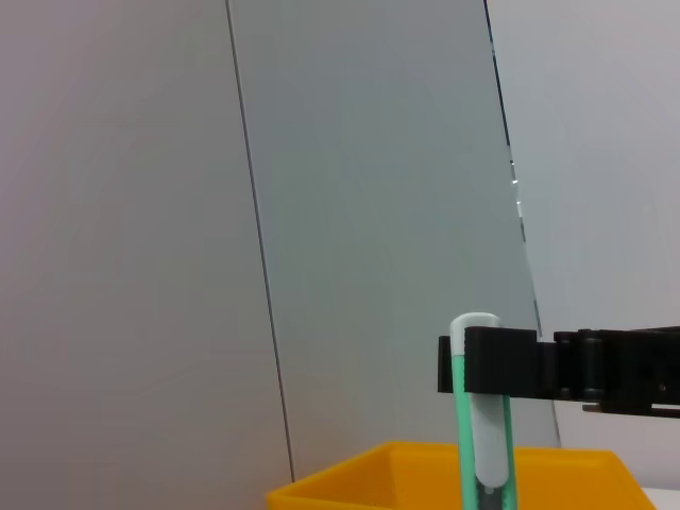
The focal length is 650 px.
distant one of the spot at pixel (623, 191), the spot at pixel (304, 387): The spot at pixel (623, 191)
farther item, the spot at pixel (113, 265) vs the spot at pixel (401, 369): The spot at pixel (401, 369)
extra depth of the spot at pixel (320, 428) over the spot at pixel (111, 46): 2.8 inches
the spot at pixel (349, 372) observed depth: 21.7 inches
estimated 3D distance, the spot at pixel (320, 428) to the spot at pixel (113, 265): 8.3 inches
